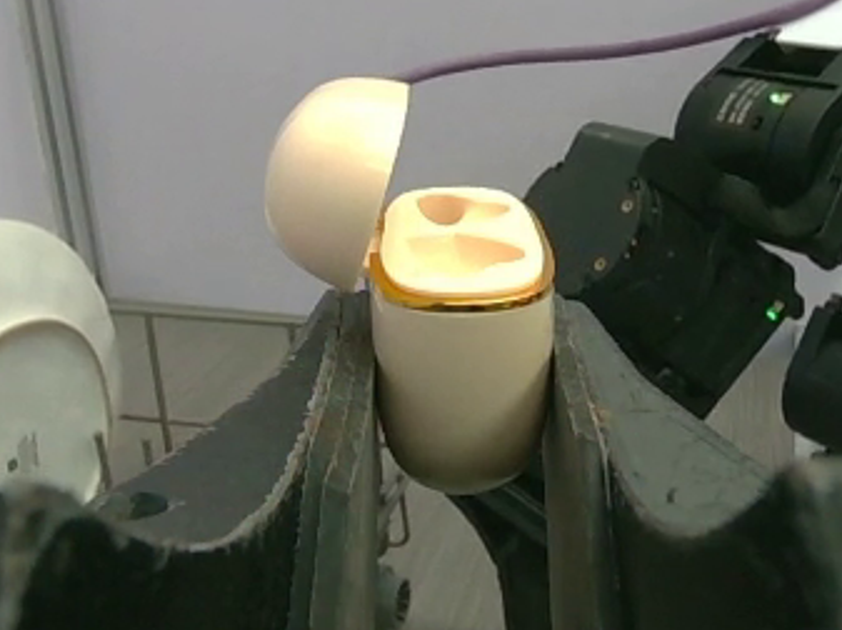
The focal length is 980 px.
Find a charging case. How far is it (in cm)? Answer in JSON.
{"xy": [453, 261], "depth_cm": 11.8}
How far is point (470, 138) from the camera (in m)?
0.868
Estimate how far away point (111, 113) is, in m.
0.974
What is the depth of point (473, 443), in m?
0.120
